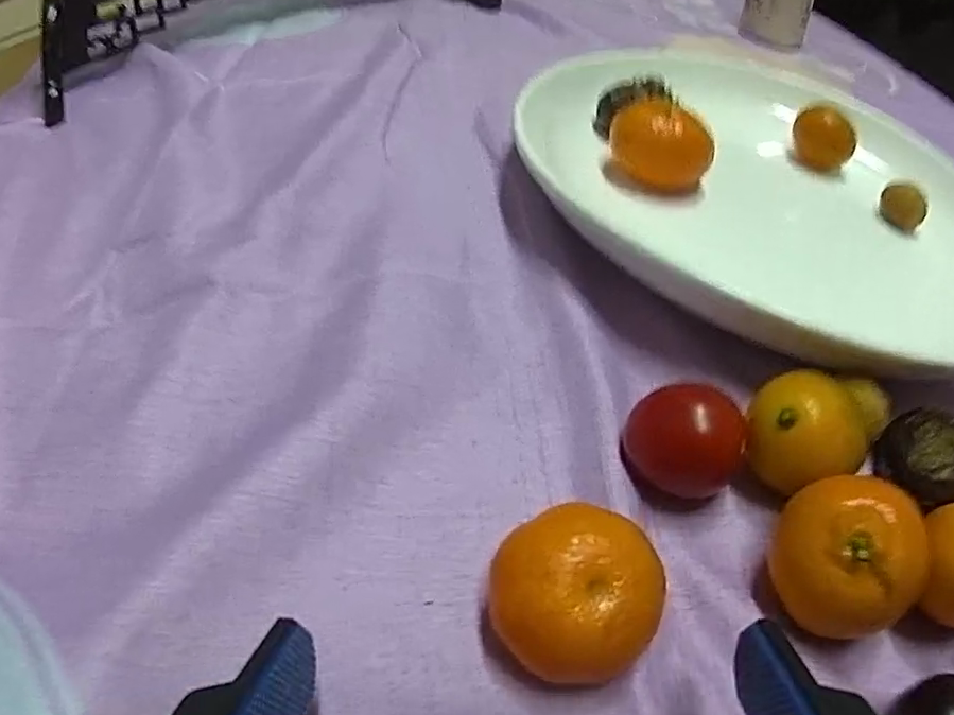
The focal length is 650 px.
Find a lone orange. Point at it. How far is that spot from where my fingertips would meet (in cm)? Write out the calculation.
Where the fingertips would meet: pixel (520, 623), depth: about 13.1 cm
Lone orange: pixel (576, 590), depth: about 12.6 cm
Forward = object depth - fingertip depth = 12.6 - 13.1 = -0.5 cm
Right of the fingertips: about 1.1 cm
Down from the fingertips: about -0.8 cm
Distance = sqrt(forward^2 + right^2 + down^2) = sqrt((-0.5)^2 + 1.1^2 + (-0.8)^2) = 1.4 cm
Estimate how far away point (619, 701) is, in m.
0.136
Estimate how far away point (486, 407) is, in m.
0.184
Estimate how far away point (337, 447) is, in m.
0.170
